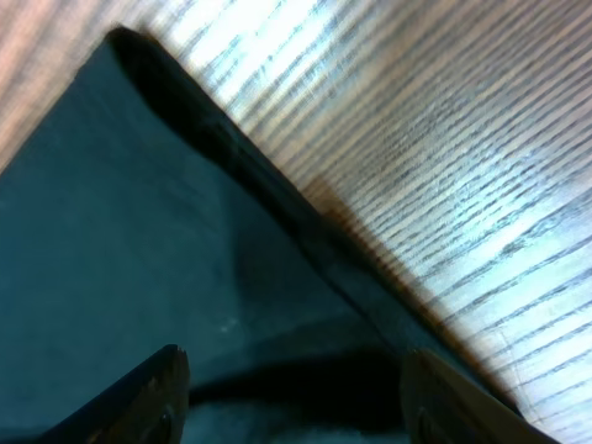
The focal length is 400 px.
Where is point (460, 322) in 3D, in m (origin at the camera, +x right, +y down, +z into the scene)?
(0.058, 0.035, 0.140)

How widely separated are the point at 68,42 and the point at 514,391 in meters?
0.19

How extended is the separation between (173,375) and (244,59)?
0.08 meters

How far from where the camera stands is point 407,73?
0.10m

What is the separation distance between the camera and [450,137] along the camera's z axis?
110 millimetres

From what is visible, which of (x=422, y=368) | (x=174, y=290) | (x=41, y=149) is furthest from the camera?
(x=174, y=290)

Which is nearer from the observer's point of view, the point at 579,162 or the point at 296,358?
the point at 579,162

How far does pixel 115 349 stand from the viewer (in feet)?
0.56

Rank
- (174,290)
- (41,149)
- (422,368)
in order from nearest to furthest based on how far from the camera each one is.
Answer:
(422,368), (41,149), (174,290)

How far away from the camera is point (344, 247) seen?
131 millimetres

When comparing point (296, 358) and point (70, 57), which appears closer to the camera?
point (70, 57)

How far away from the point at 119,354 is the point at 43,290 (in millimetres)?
41

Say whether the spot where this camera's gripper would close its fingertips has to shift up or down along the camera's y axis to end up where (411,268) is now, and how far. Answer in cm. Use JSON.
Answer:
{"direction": "up", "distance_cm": 1.9}

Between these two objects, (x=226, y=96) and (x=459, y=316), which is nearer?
(x=226, y=96)

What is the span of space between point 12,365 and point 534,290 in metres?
0.22

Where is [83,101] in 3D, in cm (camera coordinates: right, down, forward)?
(-6.4, -3.6, 11.9)

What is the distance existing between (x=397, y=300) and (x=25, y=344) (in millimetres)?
165

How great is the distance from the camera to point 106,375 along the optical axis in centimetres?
18.0

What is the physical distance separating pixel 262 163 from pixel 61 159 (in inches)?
2.68

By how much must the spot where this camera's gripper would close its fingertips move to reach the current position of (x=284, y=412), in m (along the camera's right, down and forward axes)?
(-0.004, 0.046, 0.073)

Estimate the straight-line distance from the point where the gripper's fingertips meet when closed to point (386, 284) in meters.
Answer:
0.05

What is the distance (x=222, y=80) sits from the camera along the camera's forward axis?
11.2 centimetres

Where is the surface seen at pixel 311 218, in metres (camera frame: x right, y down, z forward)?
(0.005, -0.001, 0.127)

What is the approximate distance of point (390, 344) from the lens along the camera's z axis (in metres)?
0.15

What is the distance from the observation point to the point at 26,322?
0.17m

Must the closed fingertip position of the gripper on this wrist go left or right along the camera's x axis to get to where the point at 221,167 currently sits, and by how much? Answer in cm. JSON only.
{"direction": "left", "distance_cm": 2.2}

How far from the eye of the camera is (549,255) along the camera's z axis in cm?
12.3
